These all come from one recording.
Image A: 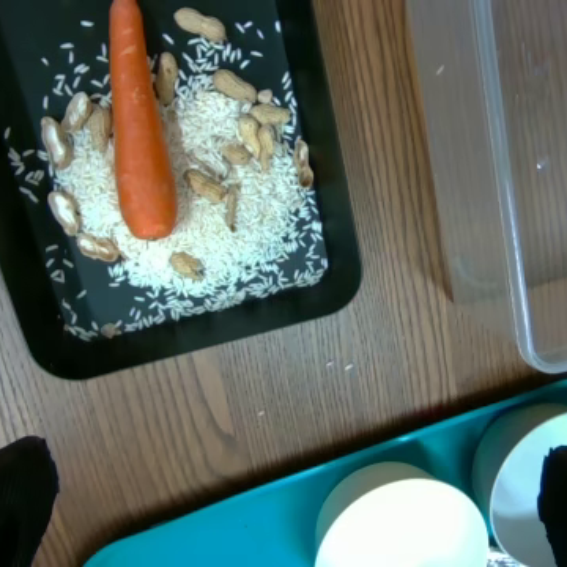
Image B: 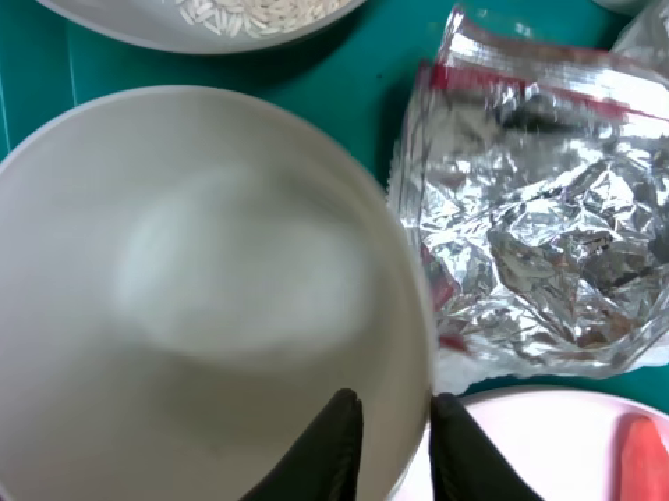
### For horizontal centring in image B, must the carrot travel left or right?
left

